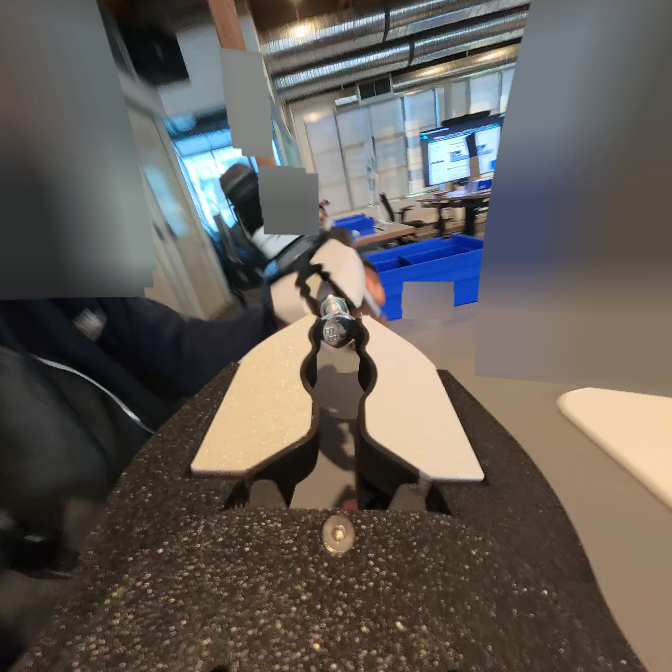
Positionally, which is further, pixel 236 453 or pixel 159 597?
pixel 236 453

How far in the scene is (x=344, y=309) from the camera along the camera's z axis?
0.154 metres

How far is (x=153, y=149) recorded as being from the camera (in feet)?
10.640

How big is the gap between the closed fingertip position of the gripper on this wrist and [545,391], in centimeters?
28.6

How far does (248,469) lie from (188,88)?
4.940 meters

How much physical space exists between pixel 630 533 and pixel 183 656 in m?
0.267

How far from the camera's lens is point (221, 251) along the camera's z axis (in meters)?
4.476

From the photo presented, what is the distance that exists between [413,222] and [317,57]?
8.317 feet

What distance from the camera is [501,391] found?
0.320 metres

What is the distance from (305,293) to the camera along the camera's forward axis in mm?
186

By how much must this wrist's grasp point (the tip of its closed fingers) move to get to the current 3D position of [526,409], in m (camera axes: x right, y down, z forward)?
(0.195, 0.083, 0.144)

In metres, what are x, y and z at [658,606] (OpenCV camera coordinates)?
(0.172, 0.144, 0.150)

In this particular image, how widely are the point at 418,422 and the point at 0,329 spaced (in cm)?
38.0

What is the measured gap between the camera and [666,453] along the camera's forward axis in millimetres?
217

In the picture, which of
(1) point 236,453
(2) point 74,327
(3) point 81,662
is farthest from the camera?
(2) point 74,327

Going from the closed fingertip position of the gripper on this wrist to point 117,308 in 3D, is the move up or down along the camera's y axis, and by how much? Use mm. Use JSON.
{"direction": "up", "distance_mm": 28}

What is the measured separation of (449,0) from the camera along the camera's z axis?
11.279 ft

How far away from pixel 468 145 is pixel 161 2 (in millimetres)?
3719

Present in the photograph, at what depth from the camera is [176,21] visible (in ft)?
10.453

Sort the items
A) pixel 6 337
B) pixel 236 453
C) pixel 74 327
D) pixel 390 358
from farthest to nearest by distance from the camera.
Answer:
1. pixel 74 327
2. pixel 6 337
3. pixel 390 358
4. pixel 236 453

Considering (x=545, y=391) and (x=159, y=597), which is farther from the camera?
(x=545, y=391)

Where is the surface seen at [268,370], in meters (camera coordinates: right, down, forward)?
(-0.022, 0.011, 0.092)

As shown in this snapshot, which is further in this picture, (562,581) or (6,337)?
(6,337)

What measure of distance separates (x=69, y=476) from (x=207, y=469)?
27.8 cm

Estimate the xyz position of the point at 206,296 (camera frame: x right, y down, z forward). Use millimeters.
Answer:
(-1714, -525, 3726)

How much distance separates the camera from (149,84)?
10.816ft

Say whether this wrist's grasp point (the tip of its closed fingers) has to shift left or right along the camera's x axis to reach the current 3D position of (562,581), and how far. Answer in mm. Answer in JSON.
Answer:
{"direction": "right", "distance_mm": 38}
